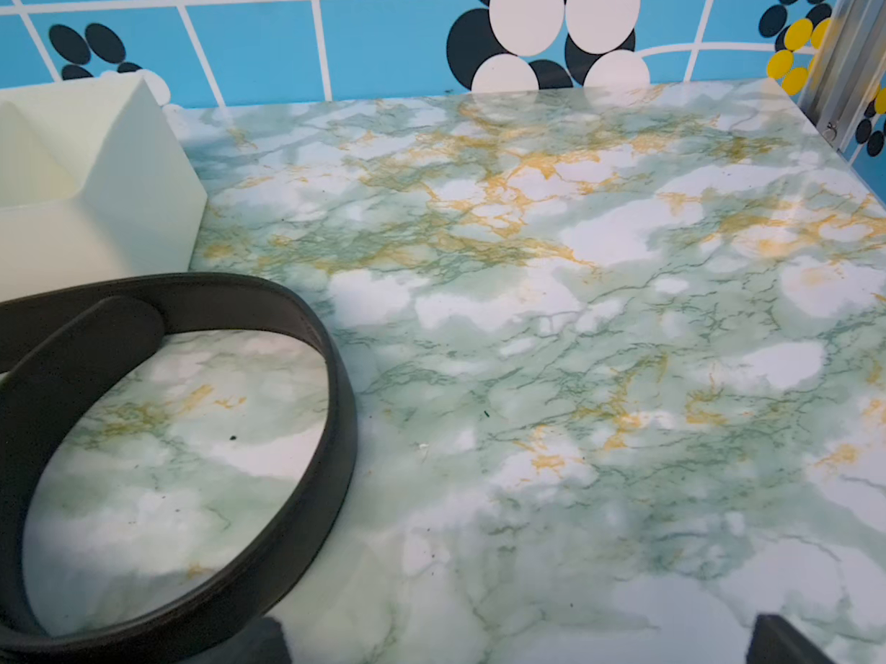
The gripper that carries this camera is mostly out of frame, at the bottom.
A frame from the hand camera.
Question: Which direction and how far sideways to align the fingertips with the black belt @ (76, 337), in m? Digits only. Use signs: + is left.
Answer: 0.185

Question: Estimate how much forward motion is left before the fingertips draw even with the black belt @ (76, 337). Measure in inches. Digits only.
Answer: 5.0

